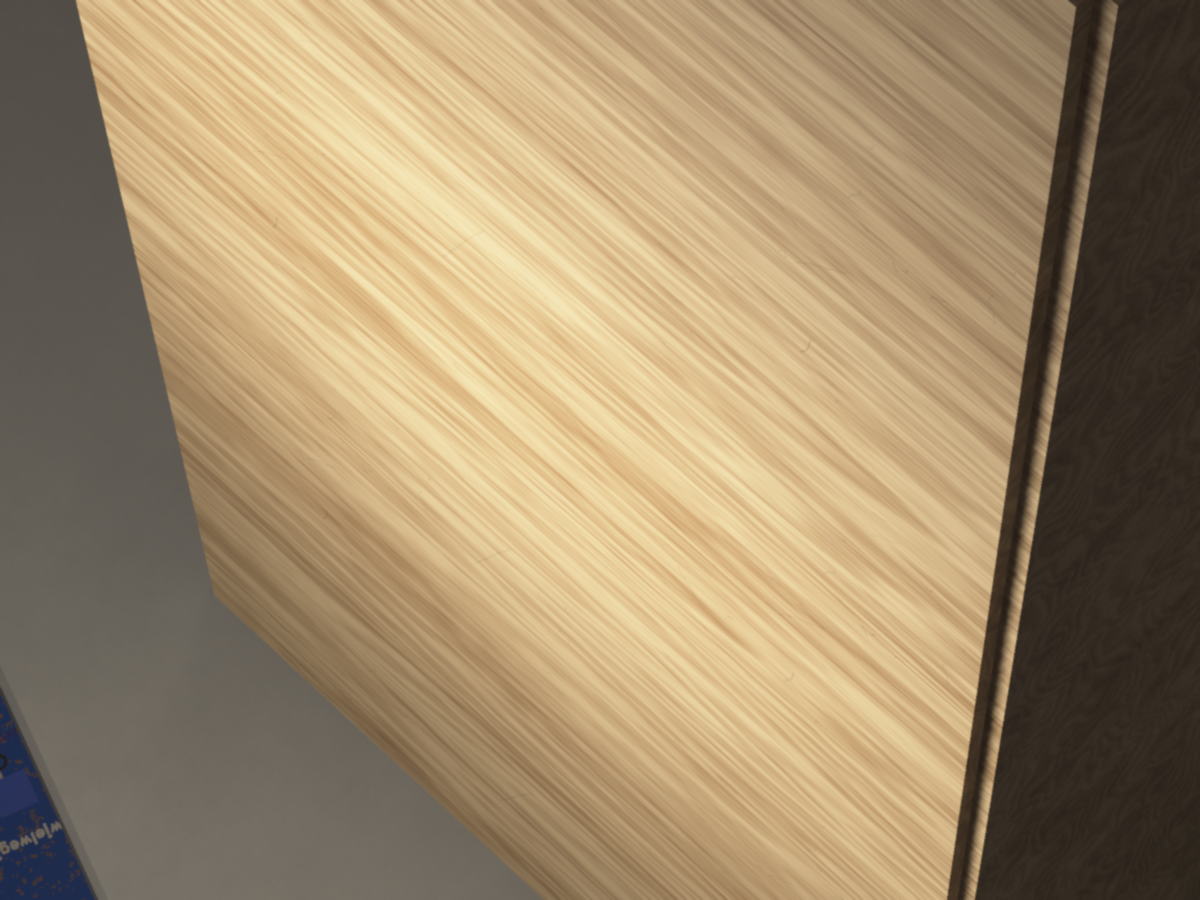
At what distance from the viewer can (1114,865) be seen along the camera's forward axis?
951 millimetres

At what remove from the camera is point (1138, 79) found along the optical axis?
60.1cm

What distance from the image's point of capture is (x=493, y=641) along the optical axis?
0.978m

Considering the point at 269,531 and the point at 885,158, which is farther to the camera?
the point at 269,531

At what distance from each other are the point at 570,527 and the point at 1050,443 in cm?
20.6

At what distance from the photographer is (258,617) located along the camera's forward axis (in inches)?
44.09

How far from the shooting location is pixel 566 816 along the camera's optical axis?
1033mm

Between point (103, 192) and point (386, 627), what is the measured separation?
0.653 feet

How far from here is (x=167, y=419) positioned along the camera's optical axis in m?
1.158

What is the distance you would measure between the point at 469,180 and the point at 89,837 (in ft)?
1.202

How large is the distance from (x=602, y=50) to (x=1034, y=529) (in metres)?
0.099

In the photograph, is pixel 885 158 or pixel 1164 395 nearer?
pixel 885 158

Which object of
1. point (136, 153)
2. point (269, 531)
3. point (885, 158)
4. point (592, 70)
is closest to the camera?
point (885, 158)

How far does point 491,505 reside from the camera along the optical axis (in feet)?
2.986

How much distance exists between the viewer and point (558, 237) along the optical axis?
0.774 m

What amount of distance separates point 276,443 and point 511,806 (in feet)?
0.383

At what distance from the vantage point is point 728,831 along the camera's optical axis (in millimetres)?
945

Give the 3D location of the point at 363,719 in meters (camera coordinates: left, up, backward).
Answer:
(0.056, -0.064, -1.112)

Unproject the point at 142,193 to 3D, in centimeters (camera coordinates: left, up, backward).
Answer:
(9.2, 5.2, -94.0)

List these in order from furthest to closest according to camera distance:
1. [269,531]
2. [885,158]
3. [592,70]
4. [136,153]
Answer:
[269,531]
[136,153]
[592,70]
[885,158]

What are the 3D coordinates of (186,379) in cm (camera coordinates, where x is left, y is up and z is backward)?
(9.0, 1.5, -101.6)

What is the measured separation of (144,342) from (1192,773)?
33.3 cm

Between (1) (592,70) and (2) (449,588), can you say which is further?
(2) (449,588)
